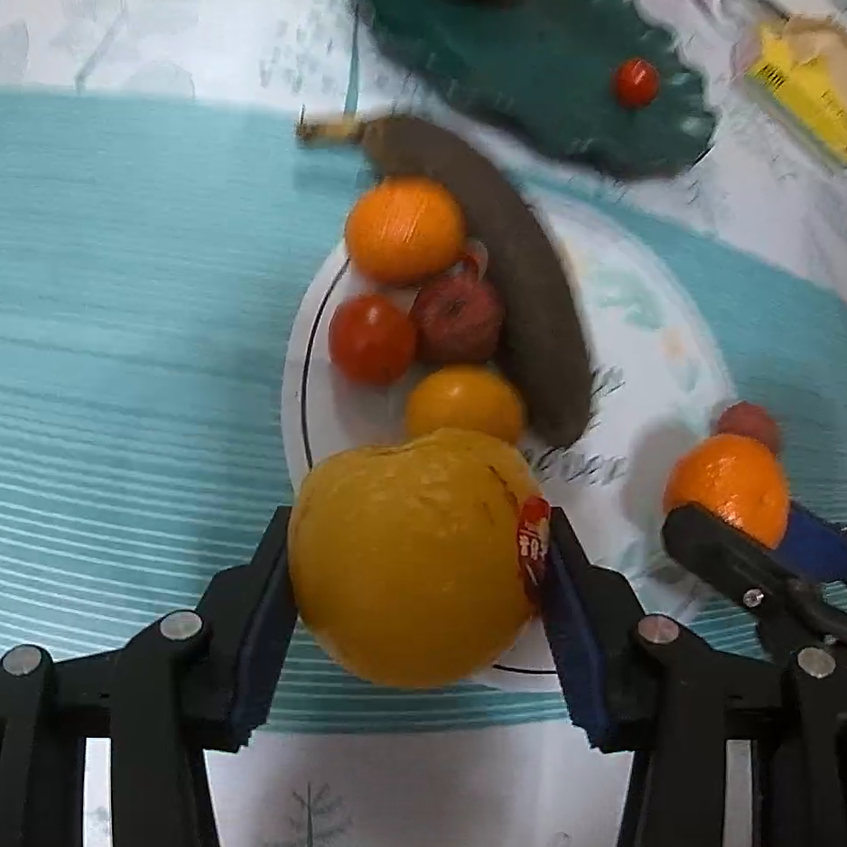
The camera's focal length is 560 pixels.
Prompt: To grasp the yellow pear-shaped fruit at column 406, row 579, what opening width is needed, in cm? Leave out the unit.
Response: 3.9

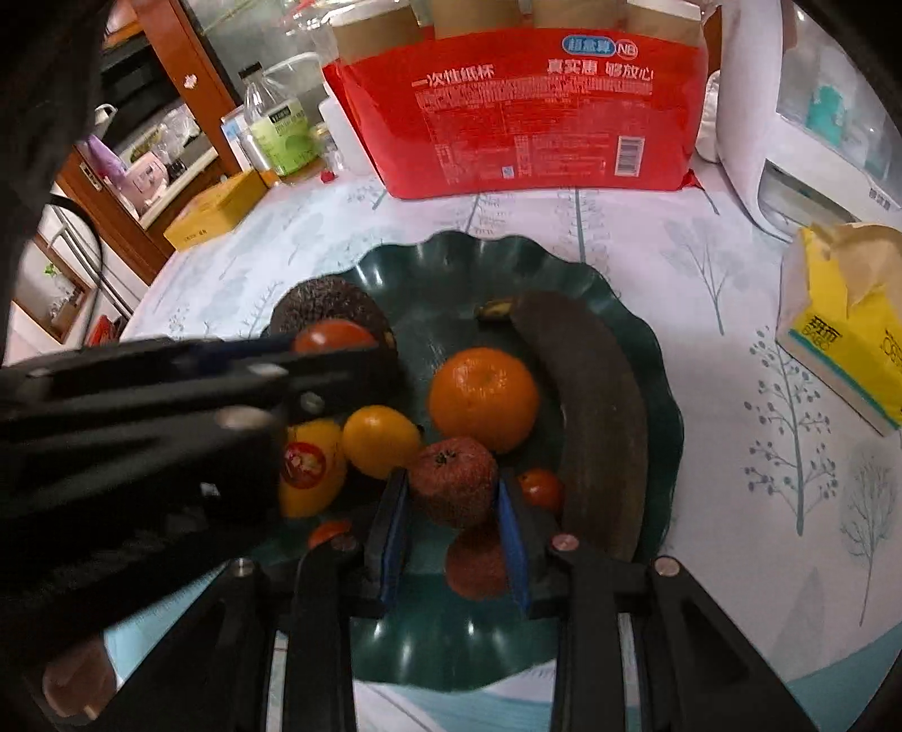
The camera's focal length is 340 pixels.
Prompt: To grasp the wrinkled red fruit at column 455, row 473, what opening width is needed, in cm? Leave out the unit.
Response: 2.8

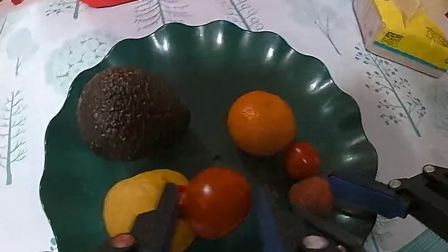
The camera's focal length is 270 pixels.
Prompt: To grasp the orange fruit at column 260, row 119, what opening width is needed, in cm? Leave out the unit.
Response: 4.3

